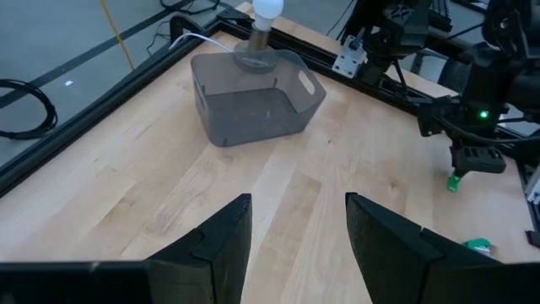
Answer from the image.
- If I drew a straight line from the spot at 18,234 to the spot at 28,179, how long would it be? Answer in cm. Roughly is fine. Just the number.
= 7
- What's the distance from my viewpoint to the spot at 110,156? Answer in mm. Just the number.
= 382
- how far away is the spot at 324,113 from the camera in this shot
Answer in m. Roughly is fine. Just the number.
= 0.54
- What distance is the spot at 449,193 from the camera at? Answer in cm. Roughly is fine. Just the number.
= 48
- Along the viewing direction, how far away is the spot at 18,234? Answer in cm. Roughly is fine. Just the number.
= 30
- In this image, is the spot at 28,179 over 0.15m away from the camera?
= Yep.
